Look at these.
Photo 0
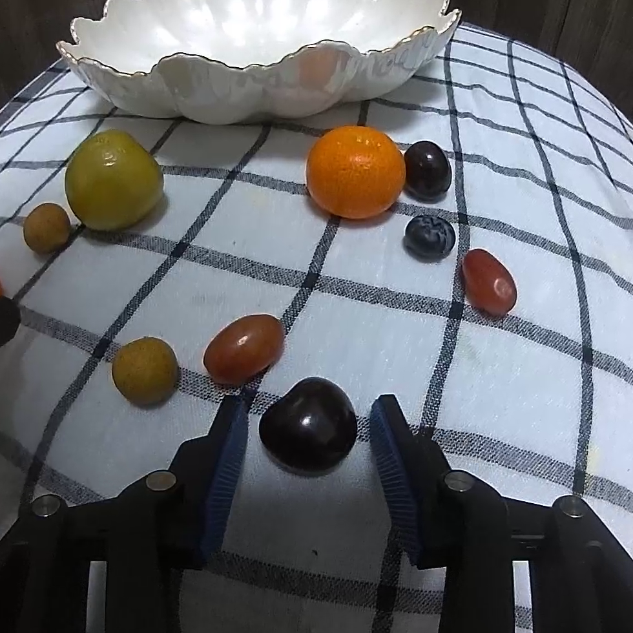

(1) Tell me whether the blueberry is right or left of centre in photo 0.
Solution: right
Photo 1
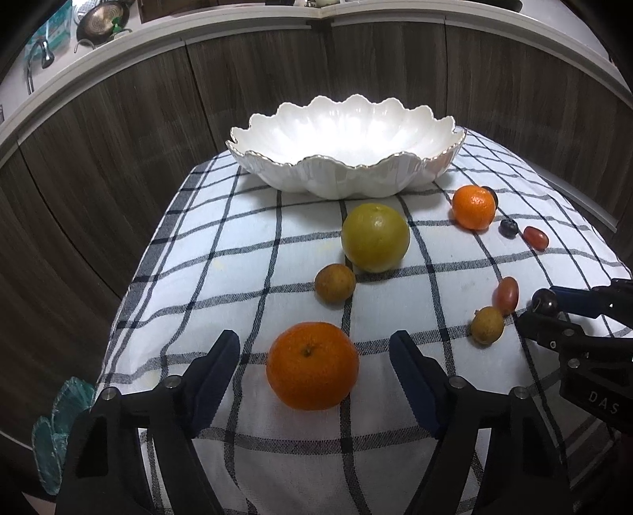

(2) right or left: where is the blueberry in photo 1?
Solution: right
